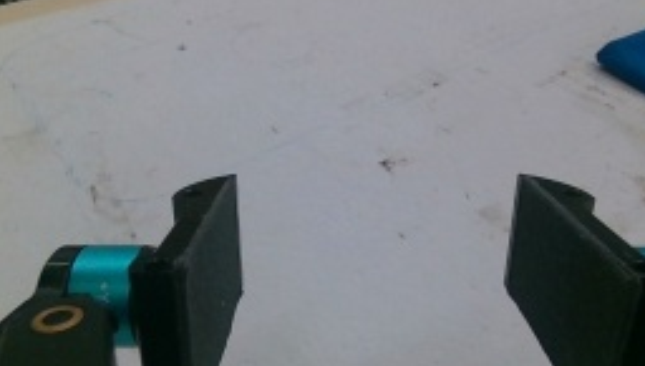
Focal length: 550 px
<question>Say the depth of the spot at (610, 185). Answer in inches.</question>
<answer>9.5 inches.</answer>
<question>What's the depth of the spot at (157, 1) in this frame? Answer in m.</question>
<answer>0.378 meters.</answer>
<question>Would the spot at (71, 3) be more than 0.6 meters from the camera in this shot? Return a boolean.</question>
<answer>False</answer>
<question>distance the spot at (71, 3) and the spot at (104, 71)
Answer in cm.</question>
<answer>10.0 centimeters.</answer>
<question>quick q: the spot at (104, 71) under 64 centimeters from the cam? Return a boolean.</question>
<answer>True</answer>
